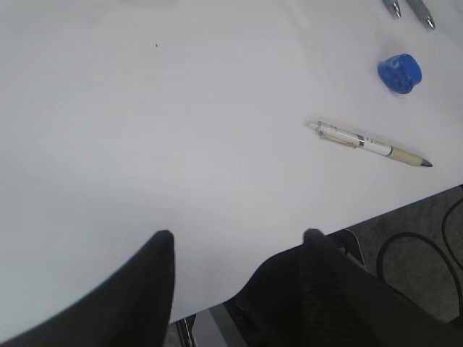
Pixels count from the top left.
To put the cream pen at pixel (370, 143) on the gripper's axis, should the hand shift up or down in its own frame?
down
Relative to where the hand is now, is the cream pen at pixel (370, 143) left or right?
right
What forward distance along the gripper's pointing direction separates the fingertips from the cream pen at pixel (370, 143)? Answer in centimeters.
~25.5cm
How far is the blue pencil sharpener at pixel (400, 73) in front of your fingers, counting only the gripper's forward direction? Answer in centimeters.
~27.6cm
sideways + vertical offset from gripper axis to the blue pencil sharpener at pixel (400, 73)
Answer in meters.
right by 0.168m and up by 0.025m
